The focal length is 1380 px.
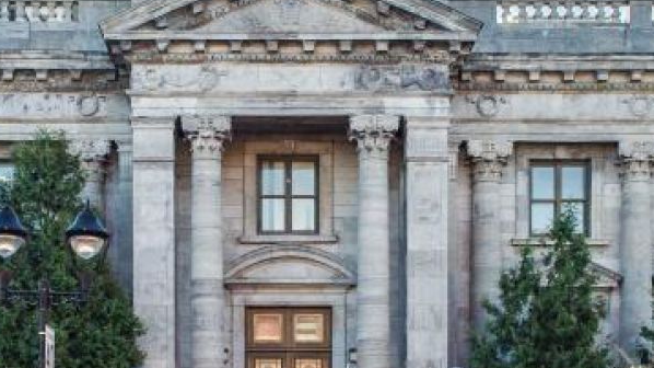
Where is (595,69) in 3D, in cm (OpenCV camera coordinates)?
(573, -243, 2980)

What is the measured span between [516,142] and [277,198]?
5380 mm

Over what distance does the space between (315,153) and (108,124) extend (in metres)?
4.53

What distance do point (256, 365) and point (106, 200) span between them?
4.85 m

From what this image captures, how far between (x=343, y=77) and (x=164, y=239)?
16.1 ft

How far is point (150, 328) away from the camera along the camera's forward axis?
27.5 metres

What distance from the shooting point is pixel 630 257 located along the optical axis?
30240 millimetres

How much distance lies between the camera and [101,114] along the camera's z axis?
2966 cm

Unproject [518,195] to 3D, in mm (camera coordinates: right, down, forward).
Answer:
(4241, 258, 30701)

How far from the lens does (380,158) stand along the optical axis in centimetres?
2810

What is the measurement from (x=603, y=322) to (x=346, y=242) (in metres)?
5.88

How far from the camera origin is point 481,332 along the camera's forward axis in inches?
1170

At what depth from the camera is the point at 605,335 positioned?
98.5 ft

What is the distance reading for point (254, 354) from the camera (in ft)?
97.8

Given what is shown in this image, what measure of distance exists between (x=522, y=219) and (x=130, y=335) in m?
9.31

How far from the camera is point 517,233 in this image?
30683 millimetres

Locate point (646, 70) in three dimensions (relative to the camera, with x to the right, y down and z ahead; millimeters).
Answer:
(6829, -2411, 29872)

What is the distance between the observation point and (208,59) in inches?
1105
